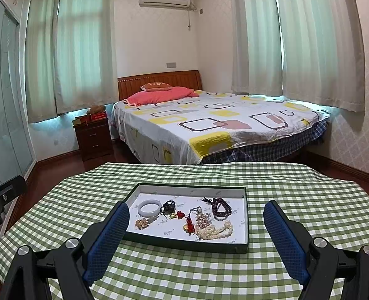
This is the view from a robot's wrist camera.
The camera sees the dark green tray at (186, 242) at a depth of 355 mm.
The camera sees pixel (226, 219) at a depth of 447 mm.
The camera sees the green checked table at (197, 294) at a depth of 266 mm.
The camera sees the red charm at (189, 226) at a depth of 433 mm.
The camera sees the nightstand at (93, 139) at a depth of 2209 mm.
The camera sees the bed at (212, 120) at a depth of 1147 mm.
